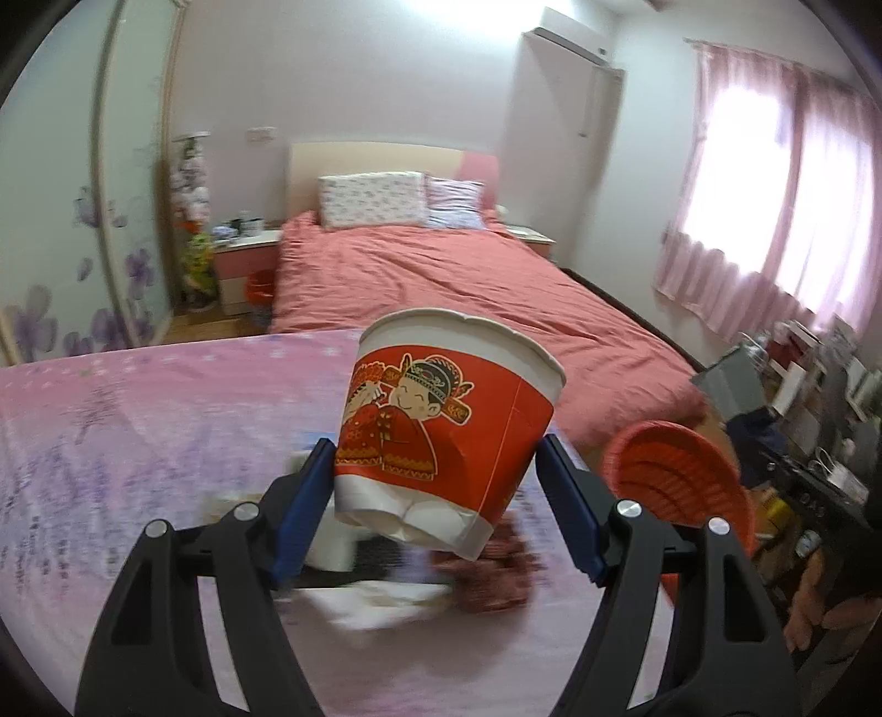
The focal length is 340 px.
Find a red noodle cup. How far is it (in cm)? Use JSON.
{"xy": [441, 425], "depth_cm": 9.6}
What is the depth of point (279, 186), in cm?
176.8
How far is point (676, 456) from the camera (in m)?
0.42
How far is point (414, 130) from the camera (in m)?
1.88
